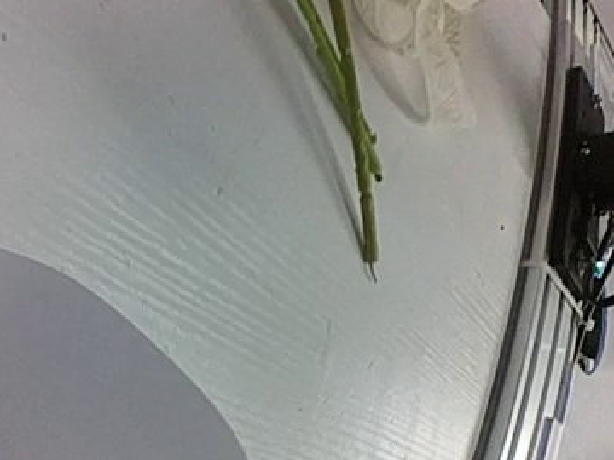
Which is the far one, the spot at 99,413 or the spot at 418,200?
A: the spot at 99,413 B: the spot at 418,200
B: the spot at 418,200
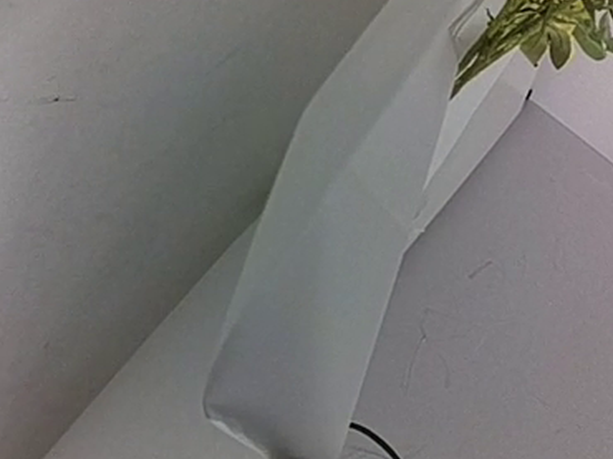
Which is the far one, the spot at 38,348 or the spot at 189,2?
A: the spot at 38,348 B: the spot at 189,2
A: the spot at 38,348
